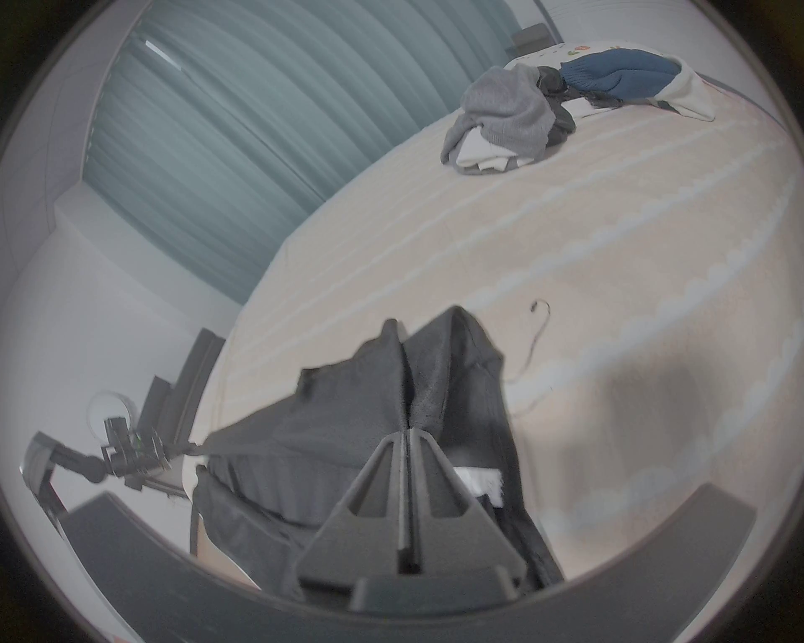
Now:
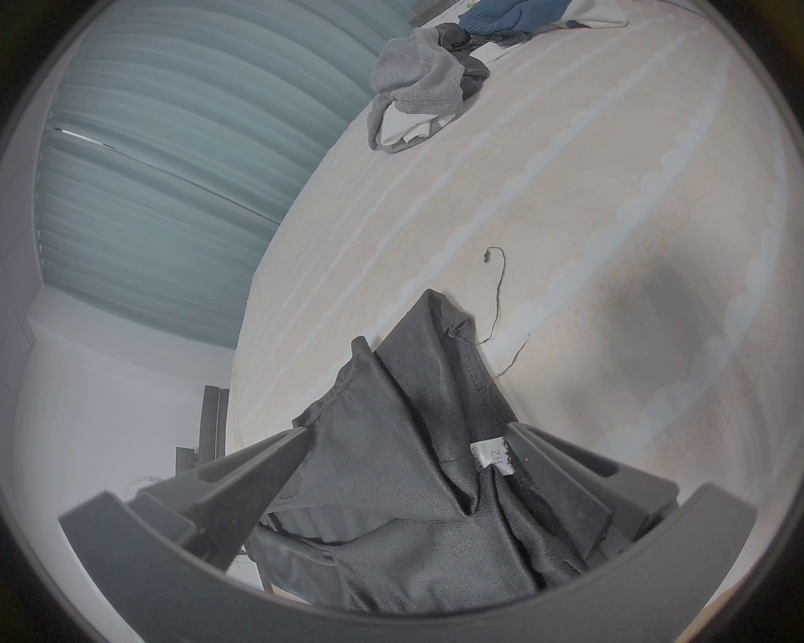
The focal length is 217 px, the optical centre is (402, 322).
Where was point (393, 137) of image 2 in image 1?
[469, 161]
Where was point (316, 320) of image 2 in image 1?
[343, 307]
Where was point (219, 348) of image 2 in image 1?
[227, 299]
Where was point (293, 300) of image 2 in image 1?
[322, 279]
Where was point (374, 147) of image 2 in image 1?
[445, 162]
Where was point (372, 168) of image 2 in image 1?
[438, 181]
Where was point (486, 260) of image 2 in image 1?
[532, 310]
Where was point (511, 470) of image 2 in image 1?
[502, 503]
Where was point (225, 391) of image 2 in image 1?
[220, 340]
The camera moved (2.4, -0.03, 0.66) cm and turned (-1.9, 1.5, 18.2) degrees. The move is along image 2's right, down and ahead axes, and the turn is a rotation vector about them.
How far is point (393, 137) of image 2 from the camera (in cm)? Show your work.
In image 1: (469, 161)
Lens distortion: too large to triangulate
Depth by eye ≈ 25.0 cm
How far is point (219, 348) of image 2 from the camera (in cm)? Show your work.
In image 1: (227, 299)
Lens distortion: too large to triangulate
Depth by eye ≈ 200.3 cm
